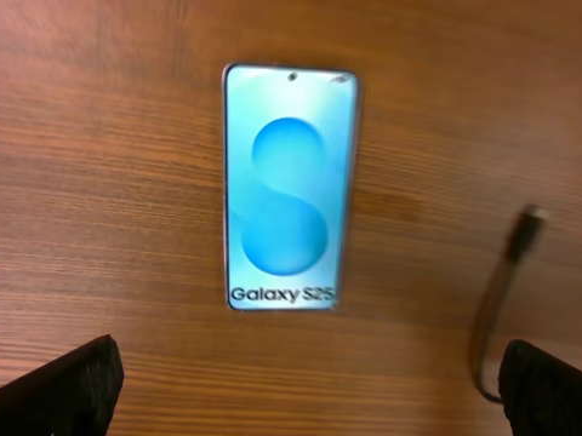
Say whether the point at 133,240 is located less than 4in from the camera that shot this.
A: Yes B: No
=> B: No
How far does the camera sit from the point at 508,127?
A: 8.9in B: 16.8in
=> A: 8.9in
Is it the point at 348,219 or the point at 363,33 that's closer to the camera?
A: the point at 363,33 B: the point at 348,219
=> A: the point at 363,33
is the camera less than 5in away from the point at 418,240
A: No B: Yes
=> A: No
